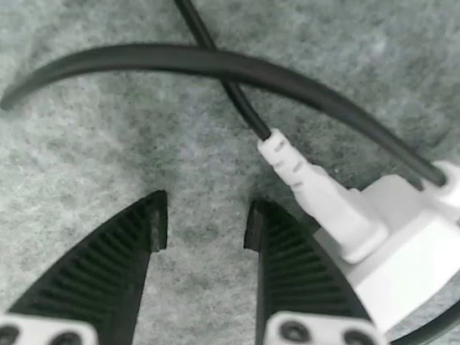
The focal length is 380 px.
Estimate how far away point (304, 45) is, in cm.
9.9
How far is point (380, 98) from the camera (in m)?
0.106
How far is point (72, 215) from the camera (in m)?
0.131
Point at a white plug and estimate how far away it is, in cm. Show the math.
Location: (302, 184)
Endpoints: (264, 141), (373, 250)
Apparent span = sqrt((373 - 264)**2 + (250 - 141)**2) = 154 px
Actual span ~ 4.0 cm
Distance = focal length * actual span / apparent span = 380 * 4.0 / 154 = 9.9 cm
